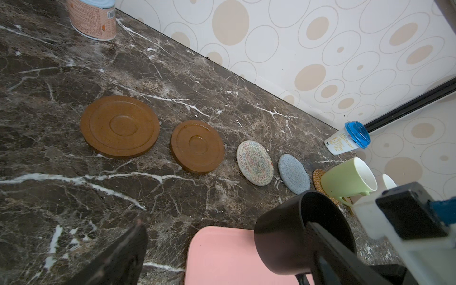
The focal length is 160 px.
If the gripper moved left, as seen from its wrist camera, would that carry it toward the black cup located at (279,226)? no
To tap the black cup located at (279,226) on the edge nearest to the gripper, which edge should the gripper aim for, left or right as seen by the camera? left
